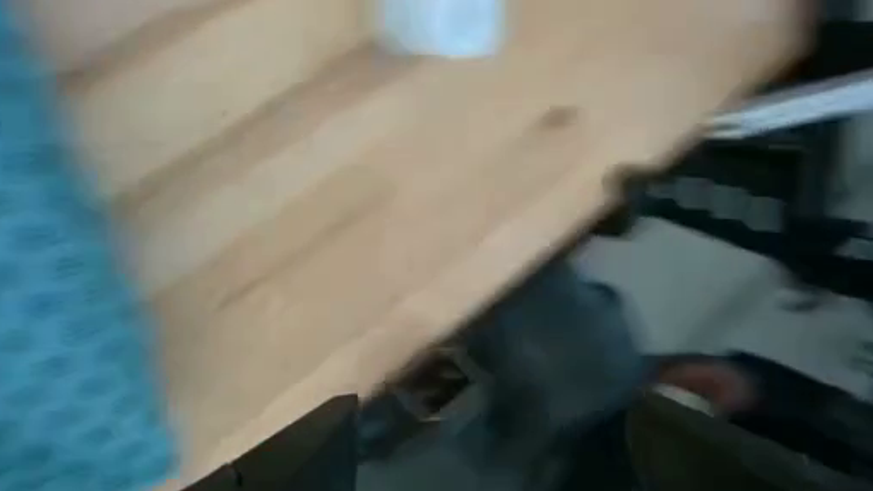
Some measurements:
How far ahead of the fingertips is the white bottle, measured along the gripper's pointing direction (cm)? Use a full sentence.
Along where the gripper points, the separation between its tips and the white bottle is 15.7cm.
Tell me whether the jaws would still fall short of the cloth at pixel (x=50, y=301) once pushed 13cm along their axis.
No
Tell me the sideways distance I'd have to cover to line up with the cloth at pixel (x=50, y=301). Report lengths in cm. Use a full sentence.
Lining my fingers up with the cloth at pixel (x=50, y=301) takes a sideways move of 14.9cm left.
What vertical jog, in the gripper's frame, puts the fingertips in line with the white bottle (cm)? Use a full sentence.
In the end effector frame, the vertical misalignment between the approach axis and the white bottle is 8.9cm up.
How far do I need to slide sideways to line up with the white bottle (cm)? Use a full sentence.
Laterally, the white bottle lies away from the gripper tips by 0.9cm left.
